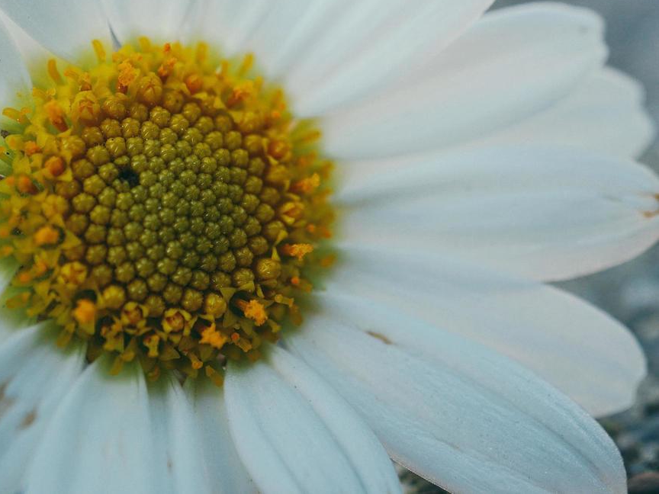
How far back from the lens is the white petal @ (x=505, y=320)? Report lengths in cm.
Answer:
6.4 centimeters
